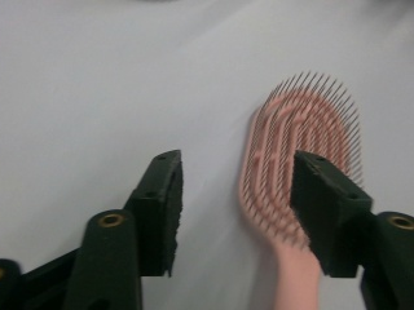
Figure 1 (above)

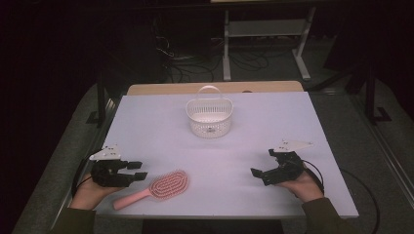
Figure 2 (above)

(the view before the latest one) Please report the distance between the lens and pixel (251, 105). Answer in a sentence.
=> The camera depth at pixel (251, 105) is 22.2 cm.
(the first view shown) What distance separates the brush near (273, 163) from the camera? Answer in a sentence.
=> Seen from the camera, the brush near (273, 163) lies at a depth of 18.3 cm.
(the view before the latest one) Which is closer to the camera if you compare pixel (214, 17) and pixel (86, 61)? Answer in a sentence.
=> Checking pixel (214, 17) against pixel (86, 61), the one with less depth is pixel (86, 61).
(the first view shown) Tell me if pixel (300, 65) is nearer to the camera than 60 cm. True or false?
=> True.
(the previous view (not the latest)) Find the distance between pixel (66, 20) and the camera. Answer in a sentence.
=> Measured from the camera, pixel (66, 20) is 24.3 cm away.
